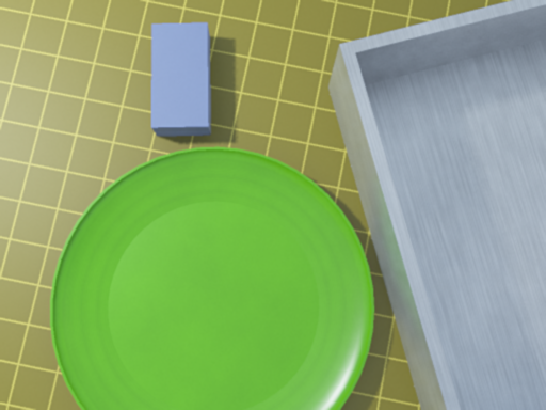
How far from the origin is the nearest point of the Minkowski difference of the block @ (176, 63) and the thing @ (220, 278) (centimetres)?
1.4
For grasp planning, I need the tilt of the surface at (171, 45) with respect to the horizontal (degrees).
0
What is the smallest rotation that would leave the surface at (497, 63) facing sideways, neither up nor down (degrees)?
90
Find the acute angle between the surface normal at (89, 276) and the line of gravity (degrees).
16
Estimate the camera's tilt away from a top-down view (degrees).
9
